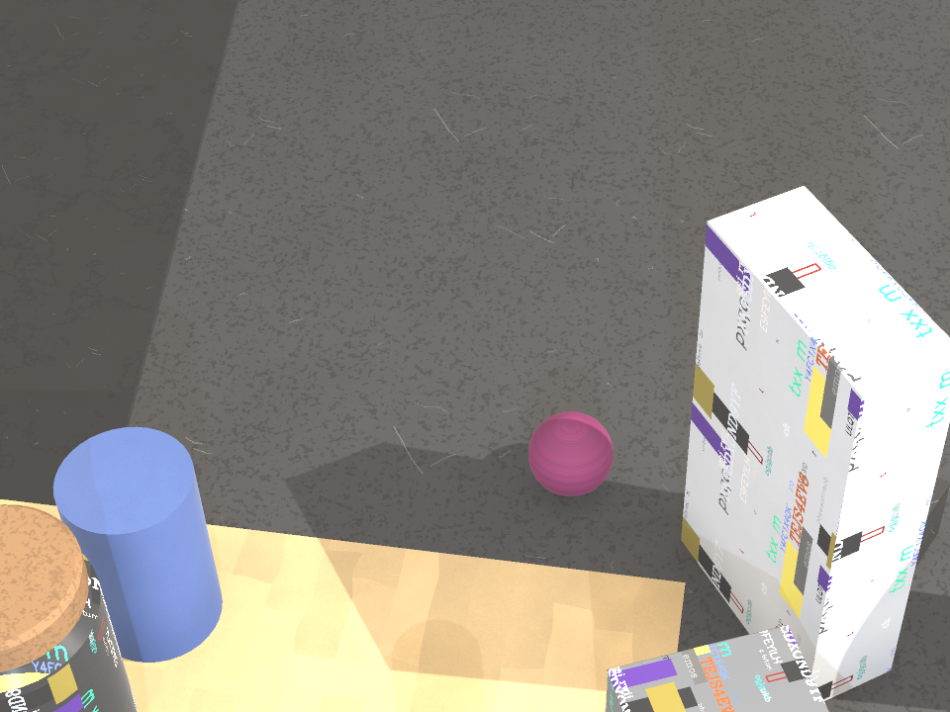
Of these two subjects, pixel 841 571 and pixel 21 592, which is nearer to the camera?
pixel 21 592

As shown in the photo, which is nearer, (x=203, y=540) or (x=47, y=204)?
(x=203, y=540)

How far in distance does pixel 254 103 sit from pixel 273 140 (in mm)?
35

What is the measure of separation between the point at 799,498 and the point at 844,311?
79 mm

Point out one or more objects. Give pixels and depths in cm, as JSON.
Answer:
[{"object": "box", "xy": [811, 435], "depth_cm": 62.1}, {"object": "ball", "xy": [570, 454], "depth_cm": 76.3}]

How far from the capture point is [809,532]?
2.130ft

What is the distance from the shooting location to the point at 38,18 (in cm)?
242.6

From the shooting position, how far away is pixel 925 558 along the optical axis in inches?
29.91

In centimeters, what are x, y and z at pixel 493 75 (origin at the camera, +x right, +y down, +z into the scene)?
(1.0, -15.4, 99.7)

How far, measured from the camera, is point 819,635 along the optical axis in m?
0.674

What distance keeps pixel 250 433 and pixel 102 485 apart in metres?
0.136

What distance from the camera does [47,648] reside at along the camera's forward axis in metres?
0.588

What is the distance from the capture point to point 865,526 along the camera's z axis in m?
0.635

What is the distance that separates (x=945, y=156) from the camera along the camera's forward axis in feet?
3.077

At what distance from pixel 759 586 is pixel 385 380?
217mm

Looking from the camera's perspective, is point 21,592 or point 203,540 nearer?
point 21,592

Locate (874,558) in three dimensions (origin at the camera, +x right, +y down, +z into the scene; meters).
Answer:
(0.144, 0.073, 0.653)

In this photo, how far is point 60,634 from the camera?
1.935ft
